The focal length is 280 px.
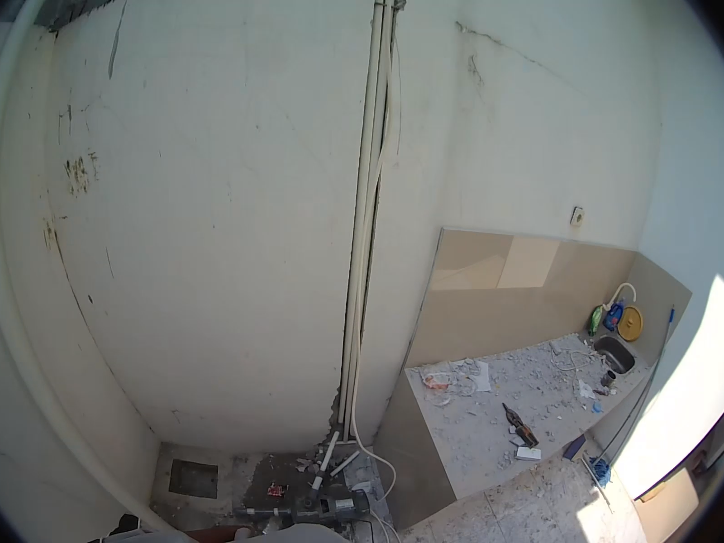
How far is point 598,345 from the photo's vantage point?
48.73 inches

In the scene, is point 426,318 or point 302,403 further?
point 426,318

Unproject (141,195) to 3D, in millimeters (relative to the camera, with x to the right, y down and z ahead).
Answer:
(-608, -206, 572)

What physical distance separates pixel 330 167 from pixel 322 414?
106.6 cm

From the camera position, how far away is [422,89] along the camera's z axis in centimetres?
59.7

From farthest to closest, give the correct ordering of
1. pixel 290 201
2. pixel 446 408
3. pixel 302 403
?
pixel 302 403
pixel 446 408
pixel 290 201

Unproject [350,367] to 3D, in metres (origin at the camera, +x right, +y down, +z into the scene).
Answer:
(-0.041, 0.376, 1.045)

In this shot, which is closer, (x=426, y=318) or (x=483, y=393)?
(x=483, y=393)

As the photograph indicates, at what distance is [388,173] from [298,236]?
0.970 feet

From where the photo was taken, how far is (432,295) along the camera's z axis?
148.5cm

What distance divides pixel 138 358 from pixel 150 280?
0.450 m

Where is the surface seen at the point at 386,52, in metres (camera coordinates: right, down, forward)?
(0.071, -0.554, 0.545)

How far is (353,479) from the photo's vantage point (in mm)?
1218

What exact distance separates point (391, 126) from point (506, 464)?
1092 mm

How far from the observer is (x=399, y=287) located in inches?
34.58

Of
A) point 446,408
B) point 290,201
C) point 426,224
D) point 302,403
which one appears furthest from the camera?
point 302,403

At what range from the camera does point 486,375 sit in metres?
1.040

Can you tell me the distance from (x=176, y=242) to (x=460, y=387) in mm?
1113

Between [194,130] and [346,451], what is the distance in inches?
64.40

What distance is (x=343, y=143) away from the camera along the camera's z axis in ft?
2.108

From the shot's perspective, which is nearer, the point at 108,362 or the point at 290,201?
the point at 290,201

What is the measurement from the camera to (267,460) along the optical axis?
1.265 meters

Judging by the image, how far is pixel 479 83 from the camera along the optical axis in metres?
0.611
